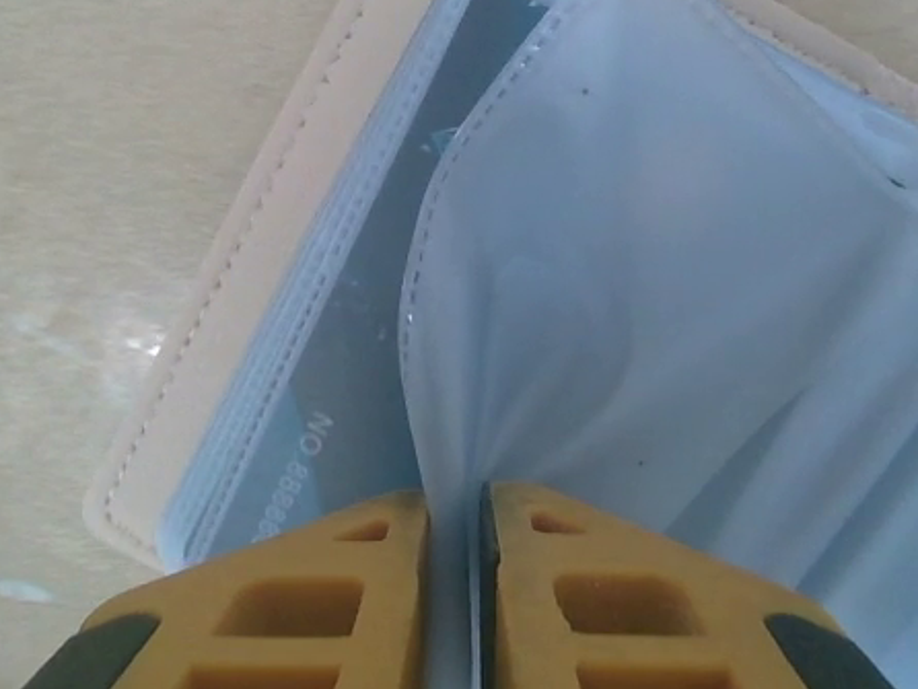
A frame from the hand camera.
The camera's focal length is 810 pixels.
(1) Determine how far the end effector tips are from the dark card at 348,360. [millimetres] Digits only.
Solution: 25
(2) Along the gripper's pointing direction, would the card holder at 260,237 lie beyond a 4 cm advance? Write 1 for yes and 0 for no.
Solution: 0
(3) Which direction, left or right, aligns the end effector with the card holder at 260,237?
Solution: left
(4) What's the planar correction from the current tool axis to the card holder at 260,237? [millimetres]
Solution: left by 28, then up by 22
